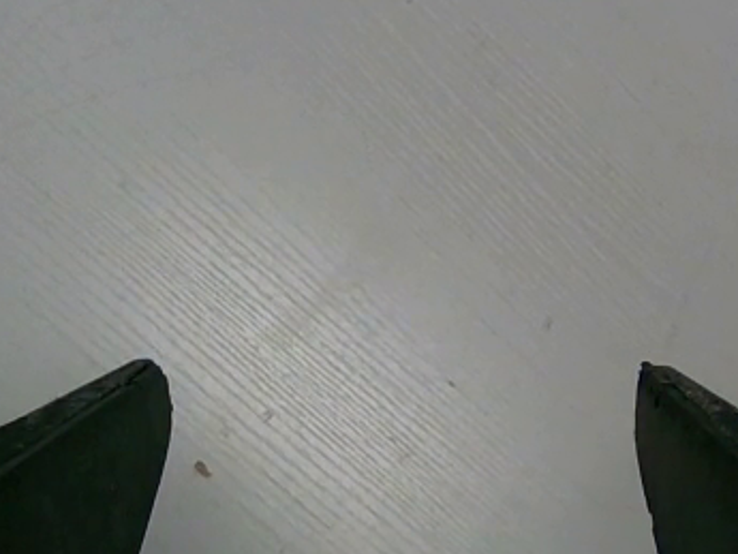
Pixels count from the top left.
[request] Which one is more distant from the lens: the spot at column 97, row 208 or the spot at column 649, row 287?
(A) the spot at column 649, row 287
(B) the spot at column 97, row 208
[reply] (A)
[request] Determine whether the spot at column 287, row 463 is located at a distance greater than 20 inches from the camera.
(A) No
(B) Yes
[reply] (A)
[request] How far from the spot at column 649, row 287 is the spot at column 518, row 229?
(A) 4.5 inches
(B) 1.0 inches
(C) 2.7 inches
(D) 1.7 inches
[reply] (C)
